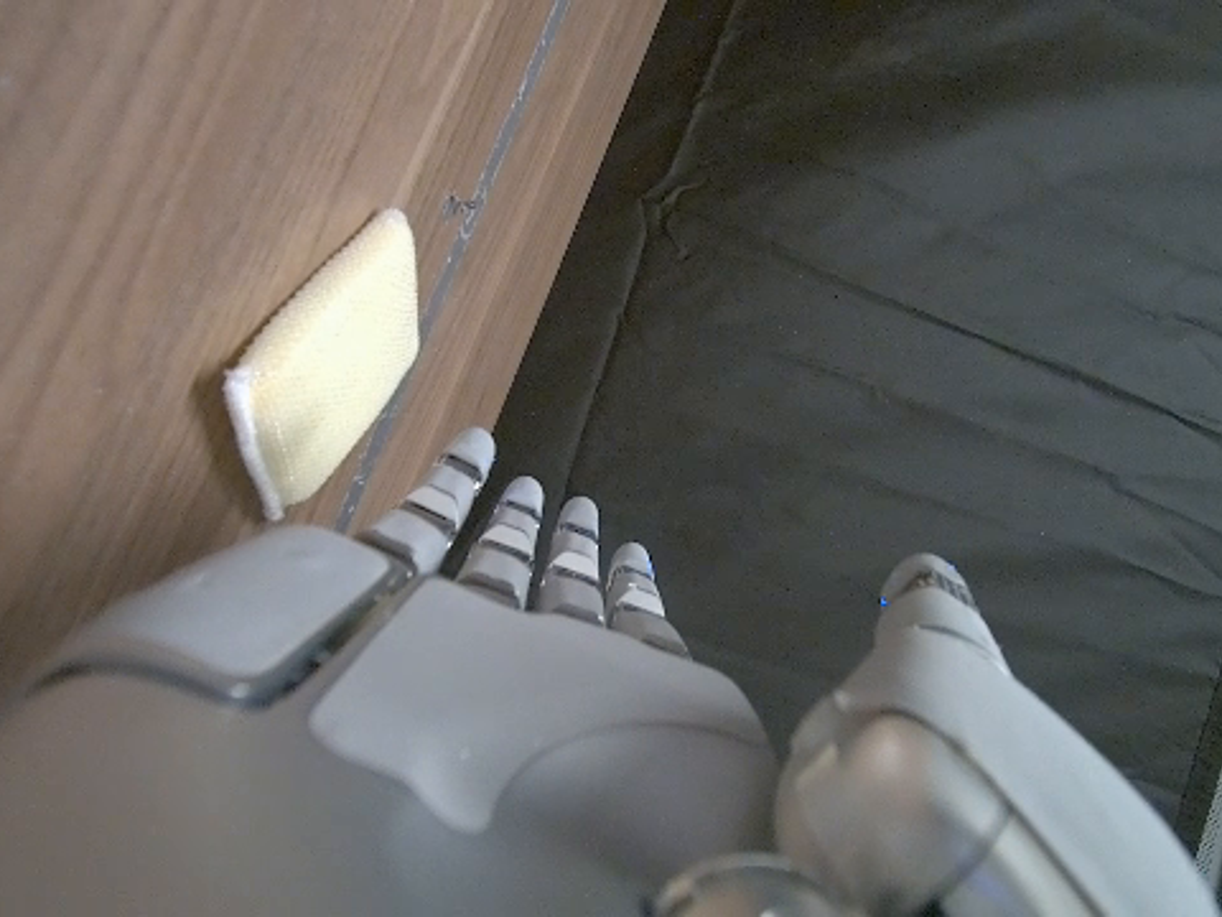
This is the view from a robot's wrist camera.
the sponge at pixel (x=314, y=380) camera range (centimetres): 20
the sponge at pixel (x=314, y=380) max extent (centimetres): 10
